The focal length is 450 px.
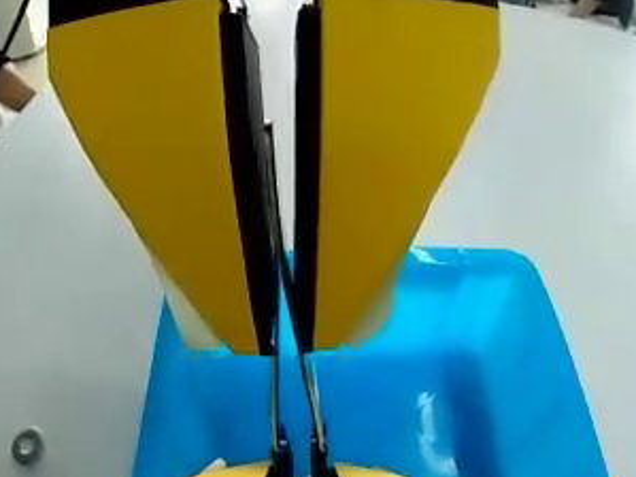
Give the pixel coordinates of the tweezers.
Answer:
(286, 420)

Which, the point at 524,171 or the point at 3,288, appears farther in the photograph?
the point at 524,171

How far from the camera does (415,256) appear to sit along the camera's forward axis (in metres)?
0.14

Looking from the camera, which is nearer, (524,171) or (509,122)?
(524,171)

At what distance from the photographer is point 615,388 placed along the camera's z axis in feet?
0.53

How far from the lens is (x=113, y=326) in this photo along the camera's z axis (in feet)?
0.60

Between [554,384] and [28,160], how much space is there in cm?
34.4

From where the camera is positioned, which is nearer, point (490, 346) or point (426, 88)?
point (426, 88)

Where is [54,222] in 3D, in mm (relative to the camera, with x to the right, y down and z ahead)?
(-153, -11, 231)

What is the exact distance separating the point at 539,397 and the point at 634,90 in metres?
0.49

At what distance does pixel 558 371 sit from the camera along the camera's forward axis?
11.8 cm

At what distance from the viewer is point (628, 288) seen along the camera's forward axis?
0.666 feet

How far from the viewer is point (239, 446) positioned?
5.66 inches

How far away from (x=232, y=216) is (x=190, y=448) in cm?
10.4

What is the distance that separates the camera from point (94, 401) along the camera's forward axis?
155 mm

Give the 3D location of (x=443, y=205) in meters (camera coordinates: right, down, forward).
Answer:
(0.070, -0.019, 0.246)

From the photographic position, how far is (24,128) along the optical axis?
316 mm

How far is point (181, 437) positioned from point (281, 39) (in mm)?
416
